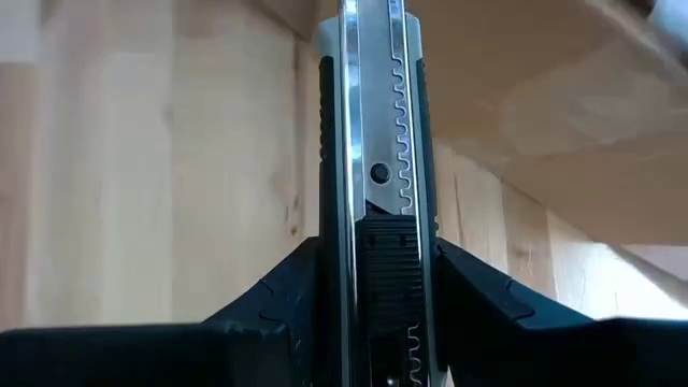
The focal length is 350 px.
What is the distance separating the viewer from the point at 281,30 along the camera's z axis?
0.904 ft

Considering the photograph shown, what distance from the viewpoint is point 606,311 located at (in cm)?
30.8

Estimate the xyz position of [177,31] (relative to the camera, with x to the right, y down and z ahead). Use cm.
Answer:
(-12.5, -12.2, 25.9)

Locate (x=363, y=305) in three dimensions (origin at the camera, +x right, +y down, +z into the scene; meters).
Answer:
(0.004, 0.025, 0.079)

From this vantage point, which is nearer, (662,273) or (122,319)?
(122,319)

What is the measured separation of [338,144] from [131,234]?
0.685 ft

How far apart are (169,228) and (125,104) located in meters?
0.094

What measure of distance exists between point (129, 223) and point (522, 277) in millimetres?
306

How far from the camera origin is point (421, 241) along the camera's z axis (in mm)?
87

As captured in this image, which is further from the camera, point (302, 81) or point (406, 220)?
point (302, 81)

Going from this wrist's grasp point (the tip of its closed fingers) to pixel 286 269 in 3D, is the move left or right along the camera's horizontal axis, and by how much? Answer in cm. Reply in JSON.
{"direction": "left", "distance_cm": 2.4}

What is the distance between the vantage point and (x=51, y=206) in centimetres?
22.8

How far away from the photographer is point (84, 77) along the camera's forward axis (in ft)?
0.794

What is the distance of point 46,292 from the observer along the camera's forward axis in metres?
0.222

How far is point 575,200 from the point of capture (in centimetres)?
29.0

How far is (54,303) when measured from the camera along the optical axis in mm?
222

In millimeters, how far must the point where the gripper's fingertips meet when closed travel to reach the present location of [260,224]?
162

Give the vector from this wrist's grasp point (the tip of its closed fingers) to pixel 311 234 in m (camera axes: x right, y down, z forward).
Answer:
(-0.036, 0.012, 0.153)

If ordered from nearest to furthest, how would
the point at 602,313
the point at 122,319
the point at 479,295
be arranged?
the point at 479,295 → the point at 122,319 → the point at 602,313

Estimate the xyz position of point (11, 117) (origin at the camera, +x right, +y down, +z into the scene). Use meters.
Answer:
(-0.222, -0.051, 0.230)

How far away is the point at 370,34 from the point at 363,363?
0.280 ft

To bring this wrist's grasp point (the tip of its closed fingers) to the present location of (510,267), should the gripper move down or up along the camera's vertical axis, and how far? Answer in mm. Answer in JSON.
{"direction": "down", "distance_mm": 42}

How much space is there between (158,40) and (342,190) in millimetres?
245

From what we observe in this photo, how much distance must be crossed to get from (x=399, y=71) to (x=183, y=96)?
0.210 m

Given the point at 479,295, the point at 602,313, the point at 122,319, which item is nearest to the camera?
the point at 479,295

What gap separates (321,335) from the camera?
0.267 feet
